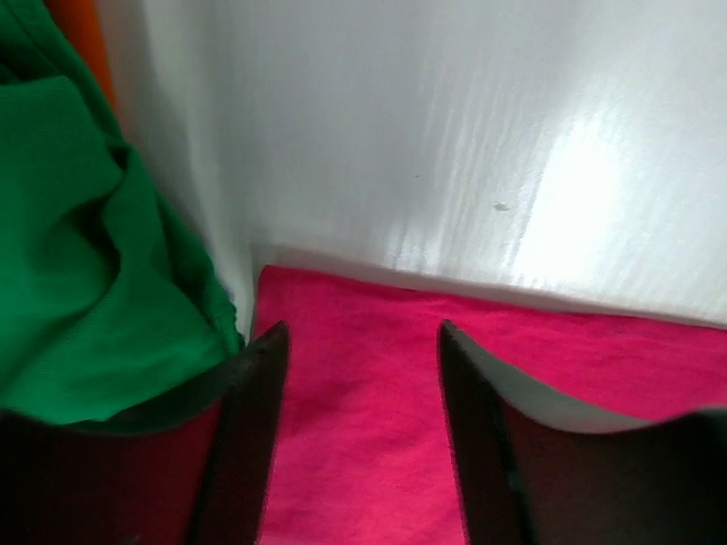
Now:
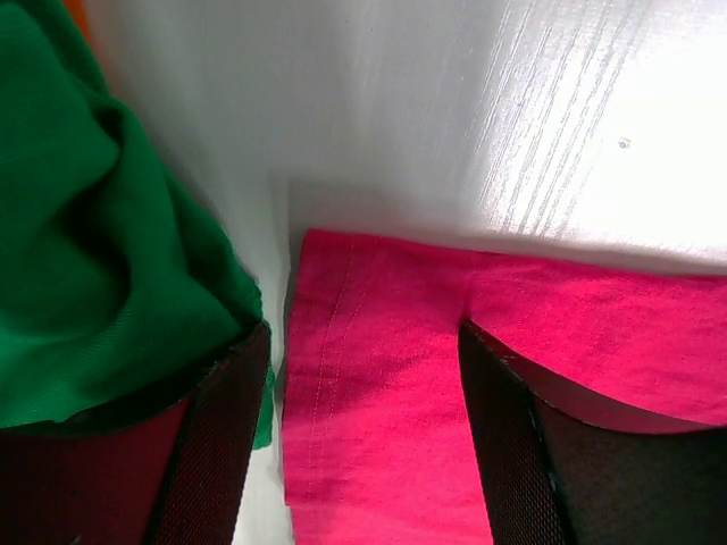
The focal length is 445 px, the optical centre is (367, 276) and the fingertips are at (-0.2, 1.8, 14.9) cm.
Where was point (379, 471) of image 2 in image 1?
[337, 502]
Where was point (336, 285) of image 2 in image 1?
[288, 312]
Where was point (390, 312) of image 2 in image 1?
[334, 338]
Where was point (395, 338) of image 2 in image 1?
[341, 363]
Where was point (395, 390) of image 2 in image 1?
[346, 414]
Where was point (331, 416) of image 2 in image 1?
[291, 439]
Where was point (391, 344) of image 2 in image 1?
[339, 368]
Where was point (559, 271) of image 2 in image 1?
[463, 306]
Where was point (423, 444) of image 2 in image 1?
[374, 473]
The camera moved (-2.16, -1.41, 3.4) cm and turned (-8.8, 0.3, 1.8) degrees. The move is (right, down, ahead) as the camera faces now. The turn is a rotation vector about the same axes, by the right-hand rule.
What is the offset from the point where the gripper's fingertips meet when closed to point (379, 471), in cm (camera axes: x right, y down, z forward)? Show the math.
Same point in image 1: (337, 502)
Lens distortion: small
Without the rotation = (337, 502) rotated by (8.8, -0.3, -1.8) degrees = (342, 423)
Shift in y = 423 - 471 = -48 px
Pixels from centre = 423 - 276 = 147 px
Depth = (focal length · move down - pixels from centre · move ahead) / shift = (445 · (-1.41) - 147 · 3.4) / (-48) = (-627.45 - 499.8) / (-48) = -1127.25 / (-48) = 23.5 cm
Right of the camera = (x - centre x) · depth / focal length = (379 - 367) · 23.5 / 445 = 0.6 cm
Down from the camera = (y - centre y) · depth / focal length = (471 - 276) · 23.5 / 445 = 10.3 cm
Offset = (right, down, depth) - fingertips = (0.6, 10.3, 23.5) - (-0.2, 1.8, 14.9) = (0.8, 8.5, 8.6) cm
Is that point where the fingertips would close? no
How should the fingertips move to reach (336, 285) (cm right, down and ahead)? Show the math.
Same point in image 1: (288, 312)
Lens distortion: small
Without the rotation = (288, 312) rotated by (8.8, -0.3, -1.8) degrees = (286, 246)
Shift in x = 286 - 336 = -50 px
Pixels from centre = 286 - 367 = -81 px
Depth = (focal length · move right - pixels from centre · move ahead) / shift = (445 · (-2.16) - (-81) · 3.4) / (-50) = (-961.2 - (-275.4)) / (-50) = -685.8 / (-50) = 13.7 cm
Right of the camera = (x - centre x) · depth / focal length = (336 - 367) · 13.7 / 445 = -1.0 cm
Down from the camera = (y - centre y) · depth / focal length = (285 - 276) · 13.7 / 445 = 0.3 cm
Offset = (right, down, depth) - fingertips = (-1.0, 0.3, 13.7) - (-0.2, 1.8, 14.9) = (-0.8, -1.5, -1.2) cm
Is that point where the fingertips would close? no
